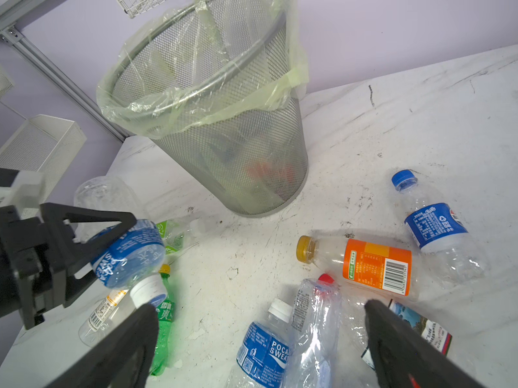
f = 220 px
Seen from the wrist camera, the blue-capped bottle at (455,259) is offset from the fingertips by 23 centimeters to the right.
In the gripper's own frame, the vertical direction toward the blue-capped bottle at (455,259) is down.
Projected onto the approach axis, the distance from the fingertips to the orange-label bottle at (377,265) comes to 14 centimeters.
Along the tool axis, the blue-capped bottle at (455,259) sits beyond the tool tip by 13 centimeters.
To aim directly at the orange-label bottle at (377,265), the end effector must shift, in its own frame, down.
